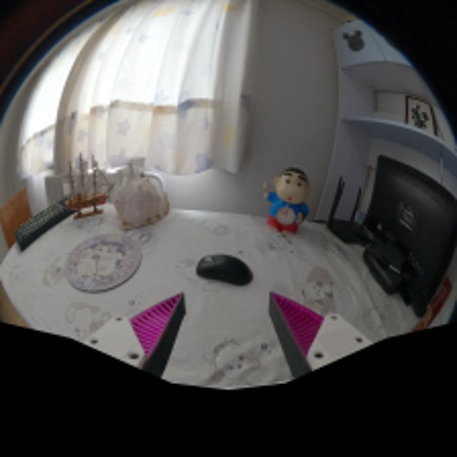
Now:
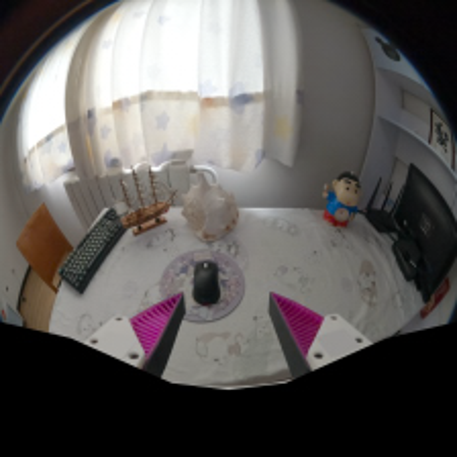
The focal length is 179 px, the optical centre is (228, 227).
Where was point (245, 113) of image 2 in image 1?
[187, 117]
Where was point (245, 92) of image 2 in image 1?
[189, 98]
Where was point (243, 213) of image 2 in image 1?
[174, 212]
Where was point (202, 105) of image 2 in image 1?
[154, 112]
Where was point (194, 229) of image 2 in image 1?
[119, 218]
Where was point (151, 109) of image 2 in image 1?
[116, 115]
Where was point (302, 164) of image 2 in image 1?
[254, 175]
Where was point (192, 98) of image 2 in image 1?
[151, 109]
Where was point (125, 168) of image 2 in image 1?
[89, 168]
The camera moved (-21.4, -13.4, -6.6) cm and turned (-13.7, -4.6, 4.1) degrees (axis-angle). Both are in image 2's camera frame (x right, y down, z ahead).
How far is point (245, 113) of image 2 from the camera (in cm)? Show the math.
In image 1: (187, 117)
Lens distortion: too large to triangulate
Estimated depth ≈ 54.8 cm
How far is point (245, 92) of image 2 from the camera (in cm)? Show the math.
In image 1: (189, 98)
Lens distortion: too large to triangulate
Estimated depth ≈ 49.7 cm
